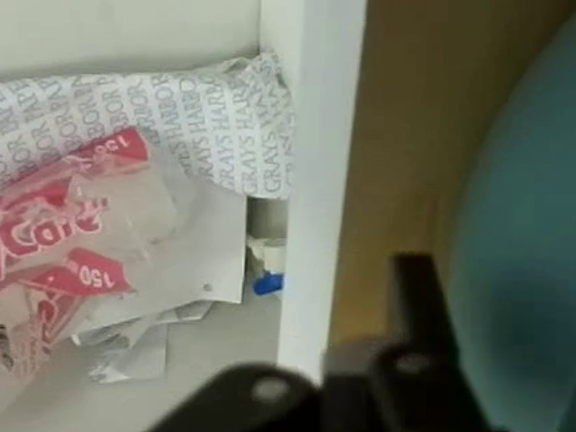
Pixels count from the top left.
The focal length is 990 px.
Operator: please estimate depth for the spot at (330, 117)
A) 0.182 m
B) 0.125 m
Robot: A
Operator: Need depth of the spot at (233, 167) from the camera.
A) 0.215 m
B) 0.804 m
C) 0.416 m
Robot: B
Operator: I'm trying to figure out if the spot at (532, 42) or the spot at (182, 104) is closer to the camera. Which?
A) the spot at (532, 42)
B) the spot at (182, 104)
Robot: A
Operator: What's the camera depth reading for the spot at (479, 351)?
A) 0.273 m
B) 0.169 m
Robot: B
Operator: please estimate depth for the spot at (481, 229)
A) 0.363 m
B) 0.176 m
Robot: B
